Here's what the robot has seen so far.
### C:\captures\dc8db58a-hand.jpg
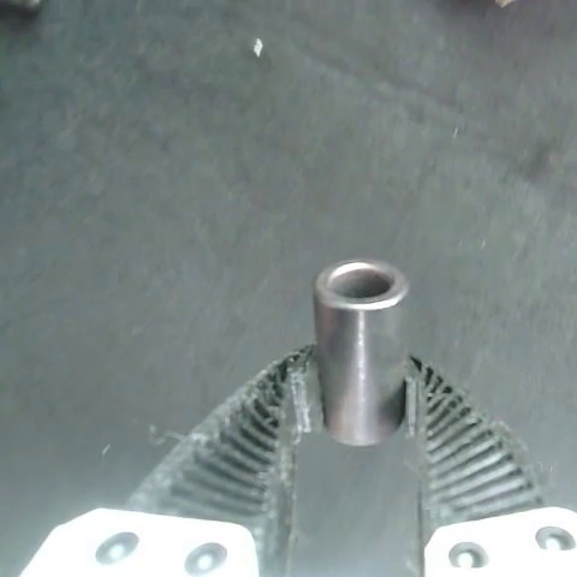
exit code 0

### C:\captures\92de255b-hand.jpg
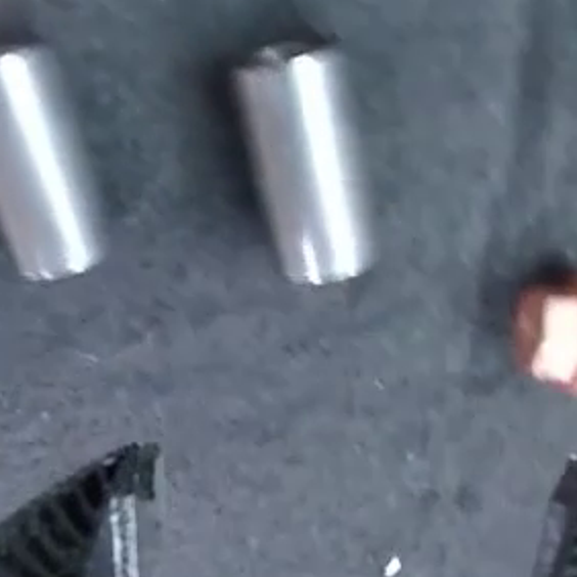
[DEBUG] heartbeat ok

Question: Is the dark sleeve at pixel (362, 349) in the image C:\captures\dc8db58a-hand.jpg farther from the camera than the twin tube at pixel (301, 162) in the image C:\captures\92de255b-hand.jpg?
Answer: no

